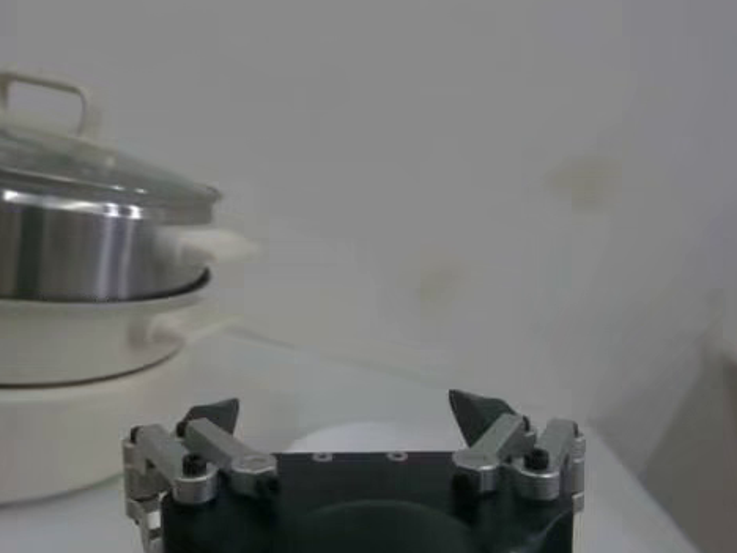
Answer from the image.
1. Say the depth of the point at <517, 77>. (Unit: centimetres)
Its depth is about 69 centimetres.
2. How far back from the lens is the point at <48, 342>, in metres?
0.30 metres, roughly.
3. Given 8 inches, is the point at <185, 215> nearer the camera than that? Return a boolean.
False
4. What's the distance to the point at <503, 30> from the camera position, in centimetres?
About 68 centimetres.
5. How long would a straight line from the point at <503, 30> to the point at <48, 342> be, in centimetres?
That's roughly 64 centimetres.
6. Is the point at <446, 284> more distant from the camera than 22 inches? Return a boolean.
True
